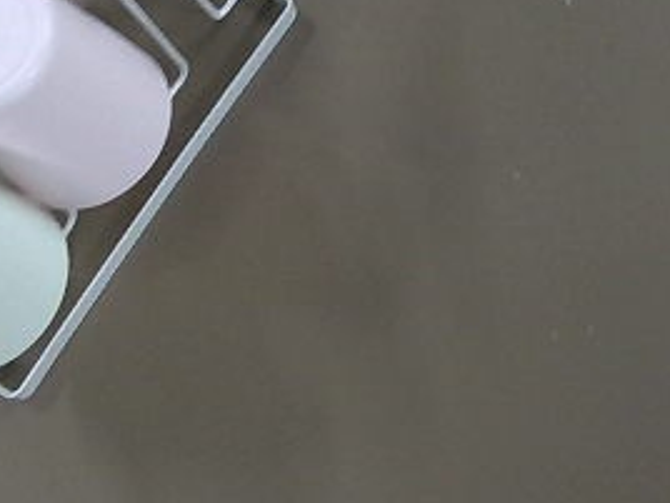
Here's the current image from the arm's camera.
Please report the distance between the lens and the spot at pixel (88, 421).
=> I'd say 52.5 centimeters.
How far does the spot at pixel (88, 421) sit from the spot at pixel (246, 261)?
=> Around 10.0 centimeters, point to point.
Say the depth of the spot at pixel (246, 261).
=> 53.1 centimeters.
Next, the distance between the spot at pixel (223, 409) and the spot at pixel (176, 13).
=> roughly 19.2 centimeters
